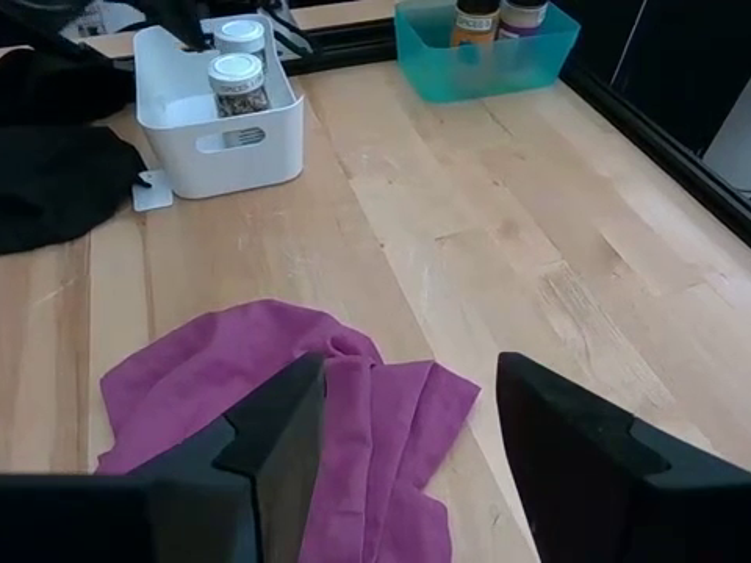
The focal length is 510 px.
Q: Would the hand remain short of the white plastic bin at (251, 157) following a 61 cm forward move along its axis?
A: no
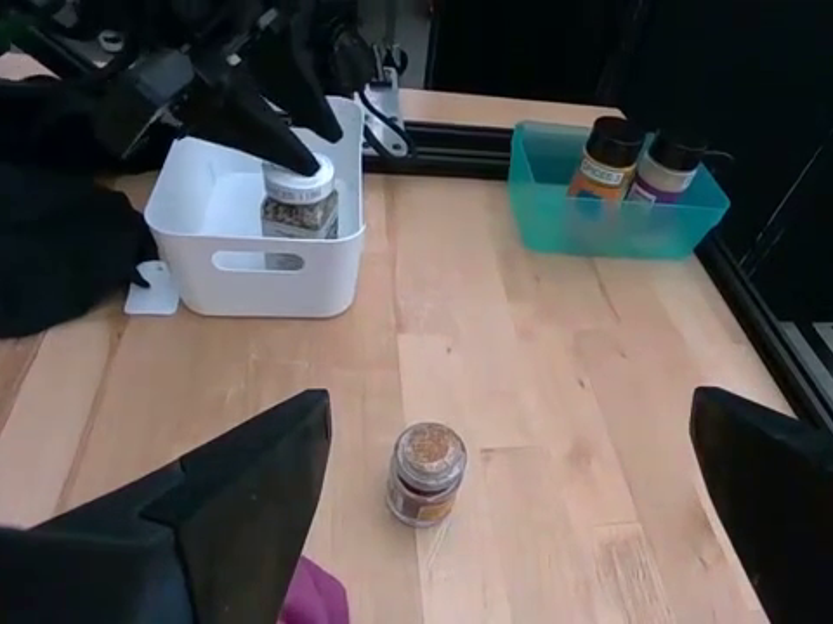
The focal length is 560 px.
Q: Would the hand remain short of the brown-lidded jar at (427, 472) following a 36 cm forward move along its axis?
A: no
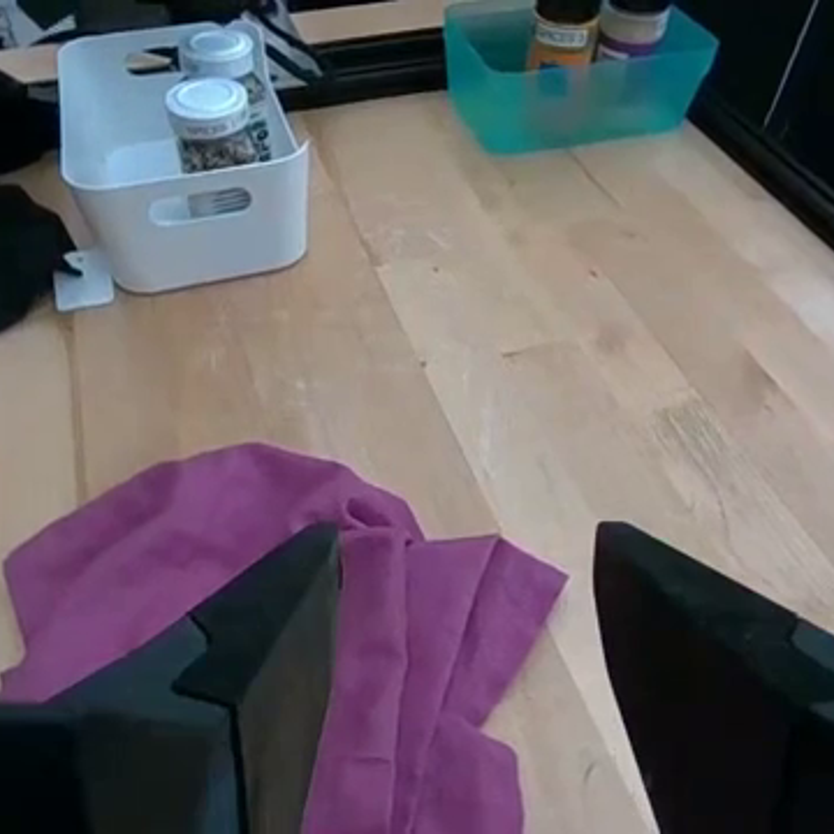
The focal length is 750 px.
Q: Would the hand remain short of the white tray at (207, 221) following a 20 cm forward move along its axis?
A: yes
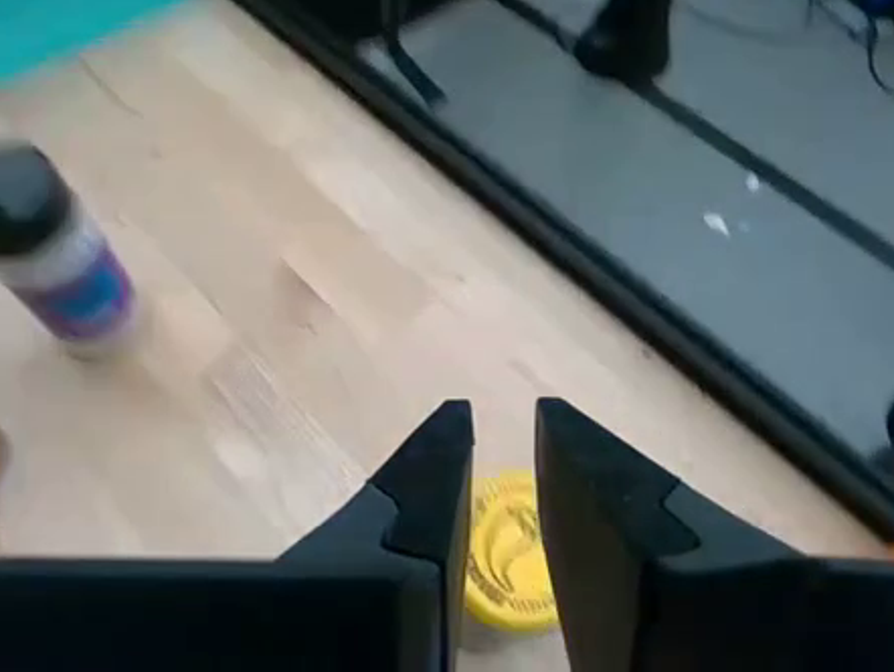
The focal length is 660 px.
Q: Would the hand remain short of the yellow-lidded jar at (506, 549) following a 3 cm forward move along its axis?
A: yes
